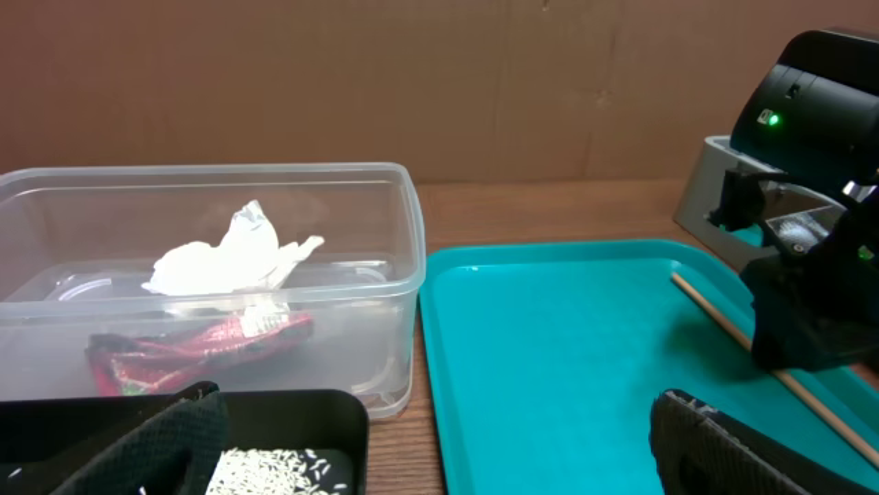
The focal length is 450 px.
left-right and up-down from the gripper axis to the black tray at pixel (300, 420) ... Left by 80 mm, down by 128 mm.
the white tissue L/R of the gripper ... Left.
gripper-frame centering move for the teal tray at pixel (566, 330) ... Right by 104 mm, down by 151 mm.
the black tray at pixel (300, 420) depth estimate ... 255 mm.
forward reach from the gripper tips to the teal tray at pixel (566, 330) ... 232 mm.
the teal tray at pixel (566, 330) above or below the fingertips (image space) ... Above.
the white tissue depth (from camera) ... 343 mm.
